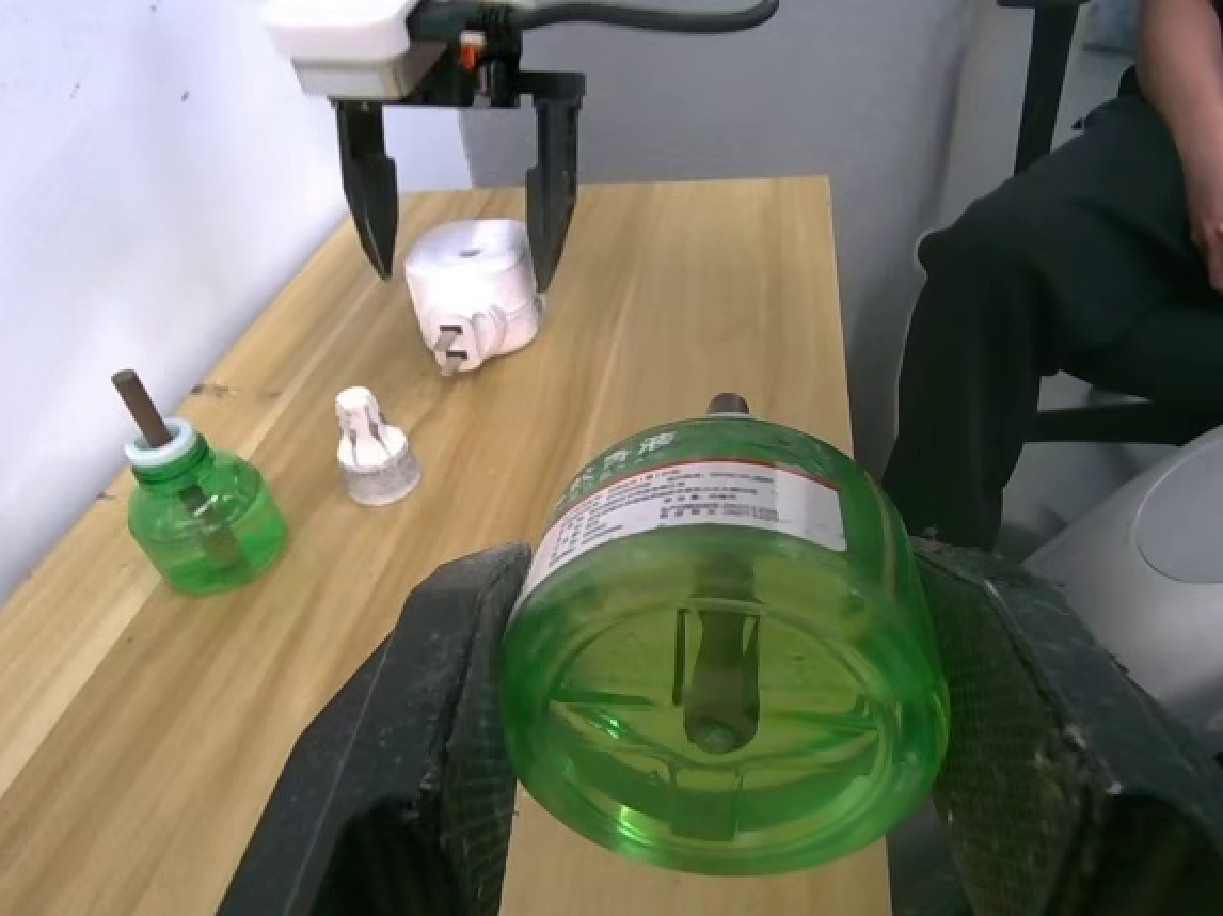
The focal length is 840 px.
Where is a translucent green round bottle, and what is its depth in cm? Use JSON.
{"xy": [724, 688], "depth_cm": 7.8}
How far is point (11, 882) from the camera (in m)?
0.22
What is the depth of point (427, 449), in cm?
34.0
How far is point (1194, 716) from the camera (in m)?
0.27
